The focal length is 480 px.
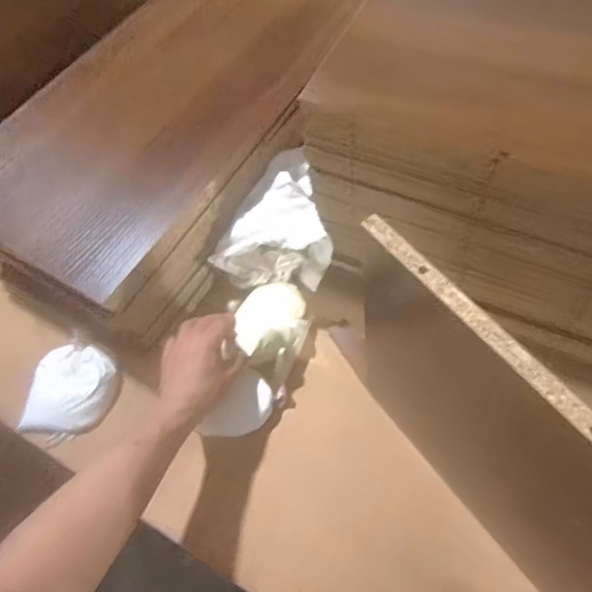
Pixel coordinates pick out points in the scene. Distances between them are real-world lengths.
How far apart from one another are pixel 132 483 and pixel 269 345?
23.7 cm

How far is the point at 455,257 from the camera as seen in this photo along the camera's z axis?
53.1cm

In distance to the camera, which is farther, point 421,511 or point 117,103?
point 117,103

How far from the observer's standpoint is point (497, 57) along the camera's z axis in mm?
528

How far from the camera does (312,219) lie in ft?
1.990

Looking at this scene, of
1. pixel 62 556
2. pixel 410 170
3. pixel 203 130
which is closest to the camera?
pixel 62 556

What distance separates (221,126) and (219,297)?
24.8 centimetres

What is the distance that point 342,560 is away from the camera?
549 mm

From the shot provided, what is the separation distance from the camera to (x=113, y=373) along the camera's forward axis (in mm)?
665

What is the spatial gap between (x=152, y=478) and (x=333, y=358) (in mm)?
281

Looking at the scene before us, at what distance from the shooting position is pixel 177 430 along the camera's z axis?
1.650 ft

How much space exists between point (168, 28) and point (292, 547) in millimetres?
760

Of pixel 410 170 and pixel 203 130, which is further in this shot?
pixel 203 130

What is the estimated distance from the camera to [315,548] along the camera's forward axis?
0.557 m

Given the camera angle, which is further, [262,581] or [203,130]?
[203,130]

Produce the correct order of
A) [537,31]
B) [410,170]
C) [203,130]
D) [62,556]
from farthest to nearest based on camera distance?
1. [203,130]
2. [537,31]
3. [410,170]
4. [62,556]

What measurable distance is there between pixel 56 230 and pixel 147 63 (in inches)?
12.04

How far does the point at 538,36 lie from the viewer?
515 millimetres

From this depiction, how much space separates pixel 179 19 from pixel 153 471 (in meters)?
0.673

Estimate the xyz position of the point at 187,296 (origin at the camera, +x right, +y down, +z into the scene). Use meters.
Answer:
(-0.153, 0.001, 0.690)

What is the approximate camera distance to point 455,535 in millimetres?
544

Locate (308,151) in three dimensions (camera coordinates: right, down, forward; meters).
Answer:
(0.014, -0.145, 0.487)

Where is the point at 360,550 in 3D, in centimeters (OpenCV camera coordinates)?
(7.6, 29.8, 55.3)
